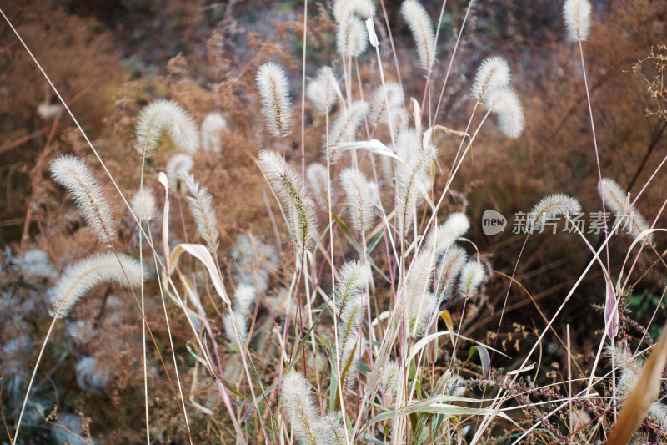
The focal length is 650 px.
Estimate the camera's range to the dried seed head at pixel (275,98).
18.9 inches
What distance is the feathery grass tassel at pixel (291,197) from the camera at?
17.0 inches
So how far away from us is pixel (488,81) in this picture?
20.0 inches
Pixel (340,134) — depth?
21.5 inches
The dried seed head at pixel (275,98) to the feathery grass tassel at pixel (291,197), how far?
3.5 inches
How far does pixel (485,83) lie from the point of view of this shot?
20.1 inches
